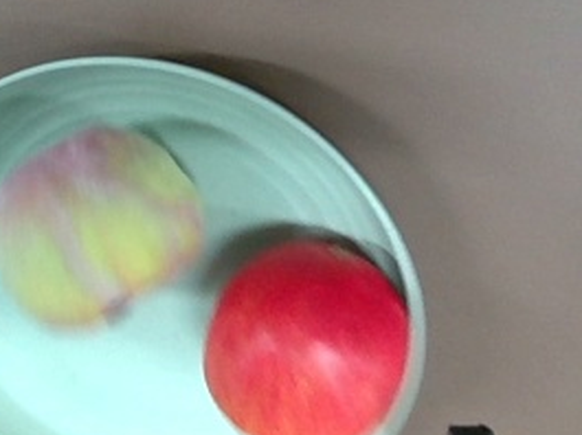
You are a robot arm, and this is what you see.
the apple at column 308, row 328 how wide Approx. 0.077 m
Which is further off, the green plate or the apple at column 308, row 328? The green plate
